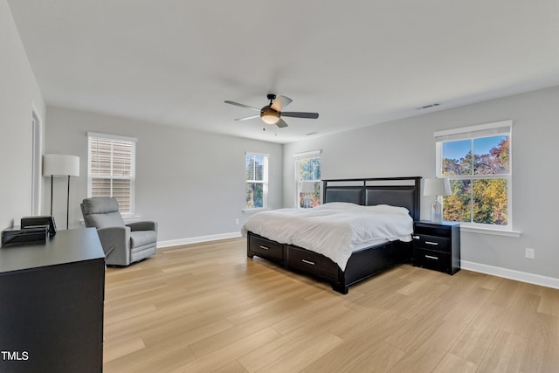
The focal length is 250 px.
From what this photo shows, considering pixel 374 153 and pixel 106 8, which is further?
pixel 374 153

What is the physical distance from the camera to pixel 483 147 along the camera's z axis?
12.3ft

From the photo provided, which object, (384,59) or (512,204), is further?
(512,204)

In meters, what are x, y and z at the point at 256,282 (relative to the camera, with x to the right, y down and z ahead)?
(-0.30, 1.23, 3.20)

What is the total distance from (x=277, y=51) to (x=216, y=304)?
8.49 feet

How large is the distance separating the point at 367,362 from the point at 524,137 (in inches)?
143

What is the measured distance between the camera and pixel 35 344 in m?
1.01

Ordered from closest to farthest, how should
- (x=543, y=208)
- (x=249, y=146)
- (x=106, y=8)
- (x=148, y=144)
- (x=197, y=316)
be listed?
(x=106, y=8), (x=197, y=316), (x=543, y=208), (x=148, y=144), (x=249, y=146)

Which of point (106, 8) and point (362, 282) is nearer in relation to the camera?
point (106, 8)

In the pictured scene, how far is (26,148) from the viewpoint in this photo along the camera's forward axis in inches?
102

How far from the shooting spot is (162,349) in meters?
1.87

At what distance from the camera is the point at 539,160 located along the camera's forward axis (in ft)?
10.6

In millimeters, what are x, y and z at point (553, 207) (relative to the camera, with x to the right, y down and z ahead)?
(3428, 262, 3127)

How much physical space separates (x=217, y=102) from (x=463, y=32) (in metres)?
2.98

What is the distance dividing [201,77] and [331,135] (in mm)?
3673

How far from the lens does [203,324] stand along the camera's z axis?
2219 mm

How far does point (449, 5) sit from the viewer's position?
1.76m

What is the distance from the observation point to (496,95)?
346 cm

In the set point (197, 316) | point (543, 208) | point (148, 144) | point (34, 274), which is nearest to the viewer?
point (34, 274)

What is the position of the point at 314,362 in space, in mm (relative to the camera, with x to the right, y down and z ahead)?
(239, 1222, 1730)

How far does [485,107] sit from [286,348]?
421cm

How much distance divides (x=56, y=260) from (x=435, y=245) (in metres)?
4.21

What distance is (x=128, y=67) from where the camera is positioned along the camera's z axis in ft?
8.83
